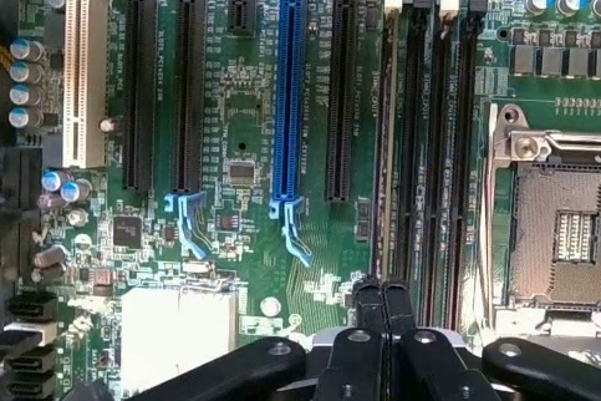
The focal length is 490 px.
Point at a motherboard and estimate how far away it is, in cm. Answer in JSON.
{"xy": [244, 125], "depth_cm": 19.9}
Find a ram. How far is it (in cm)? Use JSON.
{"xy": [386, 142], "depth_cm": 19.4}
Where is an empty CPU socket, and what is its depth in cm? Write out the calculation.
Pixel: (580, 229)
Edges: (571, 307), (579, 165)
Size in the image = √((579 − 571)² + (307 − 165)²) = 142 px
Physical size ≈ 5.7 cm
Depth = focal length × physical size / size in the image = 490 × 5.7 / 142 = 19.7 cm
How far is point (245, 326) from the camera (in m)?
0.203
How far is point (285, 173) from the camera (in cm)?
19.1
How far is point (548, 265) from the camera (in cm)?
19.4
